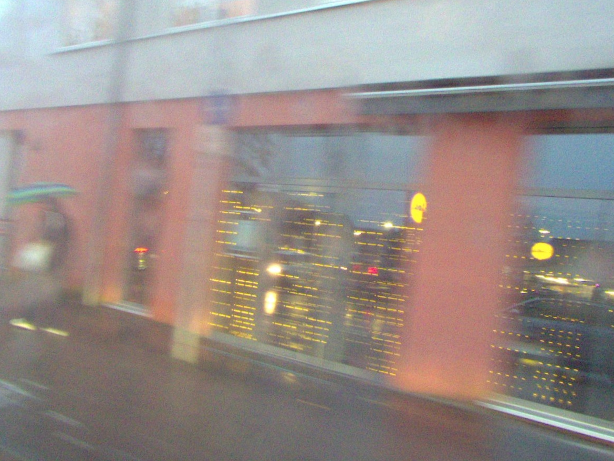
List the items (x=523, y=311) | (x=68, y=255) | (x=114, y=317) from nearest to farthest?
1. (x=523, y=311)
2. (x=68, y=255)
3. (x=114, y=317)

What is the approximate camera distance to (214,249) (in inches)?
294

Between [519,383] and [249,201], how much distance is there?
4.25 meters

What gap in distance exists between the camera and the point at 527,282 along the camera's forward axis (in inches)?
212

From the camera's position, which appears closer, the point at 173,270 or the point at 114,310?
the point at 173,270

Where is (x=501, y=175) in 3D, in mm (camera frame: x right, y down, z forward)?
(2007, -539, 5539)

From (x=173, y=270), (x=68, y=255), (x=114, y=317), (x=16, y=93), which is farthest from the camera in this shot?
(x=16, y=93)

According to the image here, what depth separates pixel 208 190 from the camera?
5.83m

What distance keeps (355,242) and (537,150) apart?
2181 mm

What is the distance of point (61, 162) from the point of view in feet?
30.8

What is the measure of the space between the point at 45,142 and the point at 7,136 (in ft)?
5.61

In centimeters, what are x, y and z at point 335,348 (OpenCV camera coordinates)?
(35, 142, 644)

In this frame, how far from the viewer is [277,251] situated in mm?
7052

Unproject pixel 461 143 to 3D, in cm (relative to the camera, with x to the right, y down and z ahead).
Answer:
(167, -90, 577)

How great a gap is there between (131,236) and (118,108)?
2.06 m

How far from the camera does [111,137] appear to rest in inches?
336

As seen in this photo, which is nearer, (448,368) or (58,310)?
(448,368)

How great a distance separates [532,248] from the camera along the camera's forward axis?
5.38 metres

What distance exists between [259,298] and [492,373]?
305cm

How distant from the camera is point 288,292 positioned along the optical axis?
9301 mm

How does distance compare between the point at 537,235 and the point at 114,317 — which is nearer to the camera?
the point at 537,235

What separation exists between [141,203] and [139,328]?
216 cm

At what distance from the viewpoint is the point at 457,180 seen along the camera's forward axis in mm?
5750
